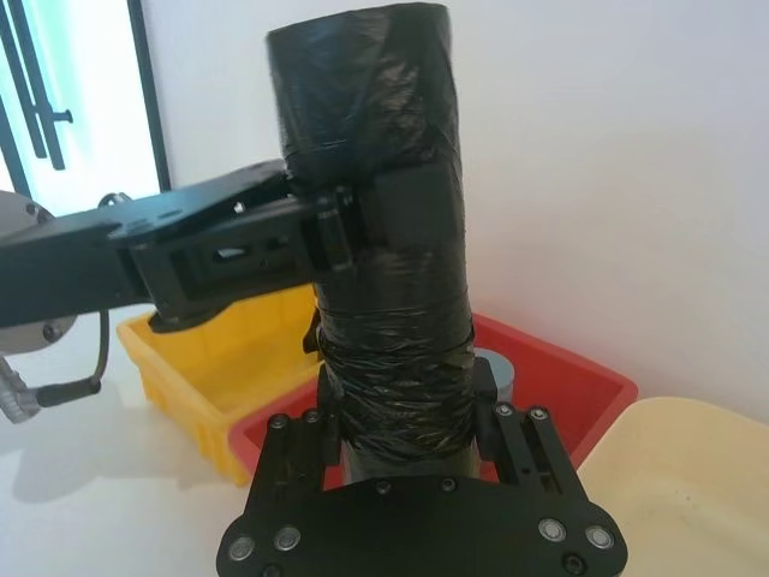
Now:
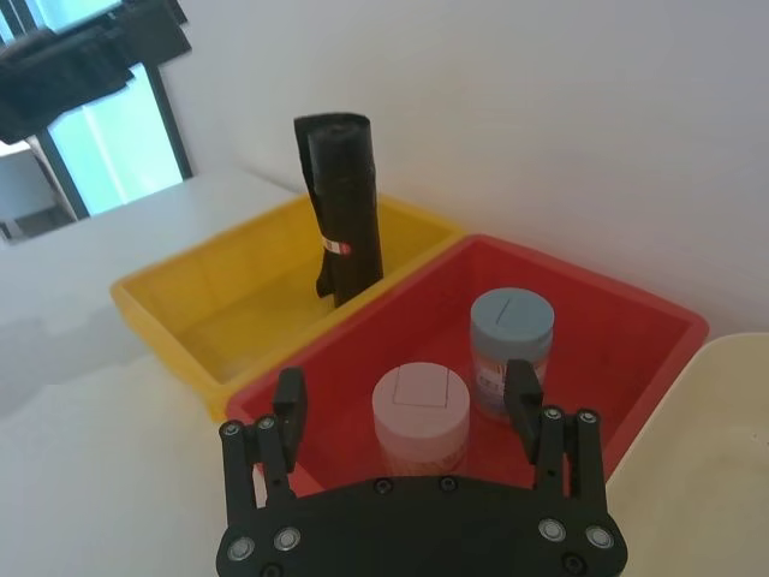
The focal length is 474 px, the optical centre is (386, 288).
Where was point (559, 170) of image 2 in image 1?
[519, 257]
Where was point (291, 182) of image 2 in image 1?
hidden
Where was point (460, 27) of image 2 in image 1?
hidden
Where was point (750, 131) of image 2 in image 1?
[661, 238]
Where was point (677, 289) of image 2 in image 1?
[613, 361]
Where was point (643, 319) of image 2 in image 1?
[585, 382]
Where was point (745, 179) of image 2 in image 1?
[660, 274]
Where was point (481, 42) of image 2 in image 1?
[460, 152]
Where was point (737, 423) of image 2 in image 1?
[662, 476]
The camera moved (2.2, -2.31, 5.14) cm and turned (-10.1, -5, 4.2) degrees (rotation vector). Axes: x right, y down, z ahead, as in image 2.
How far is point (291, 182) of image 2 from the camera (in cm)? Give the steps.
Match in image 1: hidden, so can't triangulate
Depth by eye ≈ 63.3 cm
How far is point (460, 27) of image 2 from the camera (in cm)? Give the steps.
Match in image 1: hidden, so can't triangulate
Depth by eye ≈ 35.7 cm
